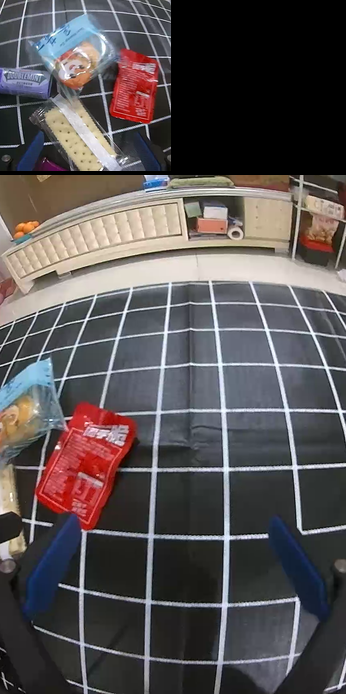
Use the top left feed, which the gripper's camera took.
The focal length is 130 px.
1. Need depth of the spot at x=126, y=85 from the camera. Reply in plain English.
In camera coordinates, the spot at x=126, y=85 has a depth of 5.8 inches.
2. How far from the spot at x=126, y=85 is the spot at x=154, y=62? Reply in plain English.
The actual distance between the spot at x=154, y=62 and the spot at x=126, y=85 is close to 2.3 inches.
3. Give me the depth of the spot at x=154, y=62. Reply in plain English.
The spot at x=154, y=62 lies at roughly 6.3 inches from the camera.
4. what depth is the spot at x=163, y=80 at
Reply in plain English.
The camera's distance to the spot at x=163, y=80 comes out to 6.5 inches.
5. Depth to the spot at x=89, y=110, please. Reply in plain English.
The camera's distance to the spot at x=89, y=110 comes out to 5.5 inches.
6. If you stretched a string from the spot at x=133, y=22 straight to the spot at x=72, y=16, how long would it be? Reply in plain English.
The Euclidean distance from the spot at x=133, y=22 to the spot at x=72, y=16 measures 4.0 inches.
